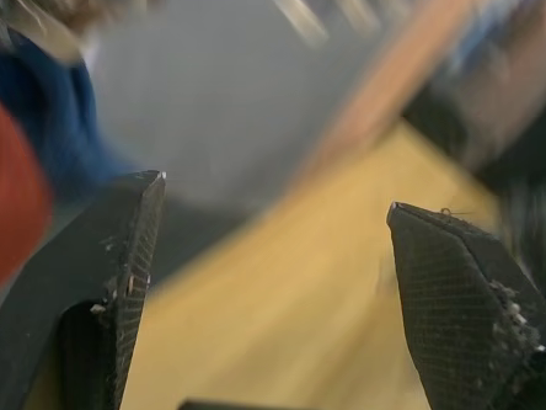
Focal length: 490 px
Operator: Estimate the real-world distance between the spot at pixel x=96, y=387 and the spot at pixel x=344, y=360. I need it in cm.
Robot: about 34.4 cm
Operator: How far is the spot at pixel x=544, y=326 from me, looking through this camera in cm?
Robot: about 6.7 cm
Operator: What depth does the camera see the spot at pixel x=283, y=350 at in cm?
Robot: about 37.4 cm
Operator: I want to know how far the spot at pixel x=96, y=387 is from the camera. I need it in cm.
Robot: about 6.7 cm
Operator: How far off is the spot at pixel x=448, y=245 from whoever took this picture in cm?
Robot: about 8.3 cm
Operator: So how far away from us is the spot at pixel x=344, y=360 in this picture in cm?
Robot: about 38.8 cm
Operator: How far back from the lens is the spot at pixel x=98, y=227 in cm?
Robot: about 7.3 cm
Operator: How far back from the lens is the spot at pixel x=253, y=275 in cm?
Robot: about 41.1 cm
